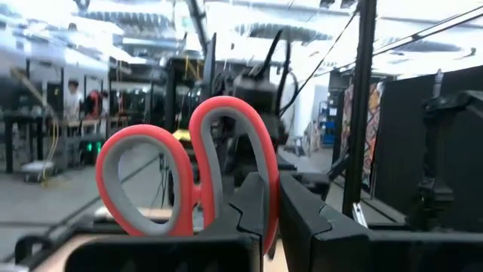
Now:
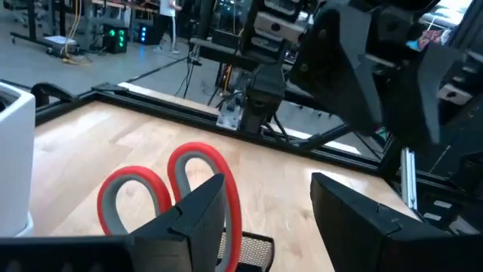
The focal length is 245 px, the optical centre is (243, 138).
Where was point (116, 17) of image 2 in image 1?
[92, 132]
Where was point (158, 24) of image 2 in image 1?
hidden
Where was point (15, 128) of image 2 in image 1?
out of view
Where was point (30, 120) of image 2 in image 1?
out of view
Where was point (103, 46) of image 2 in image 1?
[81, 161]
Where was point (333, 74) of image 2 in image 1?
moved
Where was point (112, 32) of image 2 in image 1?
[89, 146]
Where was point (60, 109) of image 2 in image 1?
[43, 255]
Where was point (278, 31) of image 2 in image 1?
moved
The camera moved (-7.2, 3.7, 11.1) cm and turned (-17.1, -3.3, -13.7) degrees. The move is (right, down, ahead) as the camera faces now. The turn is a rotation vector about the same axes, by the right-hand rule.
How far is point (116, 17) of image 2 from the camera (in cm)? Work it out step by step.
Same point in image 1: (92, 132)
Lens distortion: small
With the camera's turn undone = (92, 132) rotated by (17.1, 3.3, 13.7) degrees = (115, 22)
Shift in y = 22 - 17 = 5 px, too small to triangulate
Estimated depth ≈ 392.7 cm
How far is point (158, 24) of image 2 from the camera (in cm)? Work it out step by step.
Same point in image 1: hidden, so can't triangulate
Estimated depth ≈ 426.7 cm
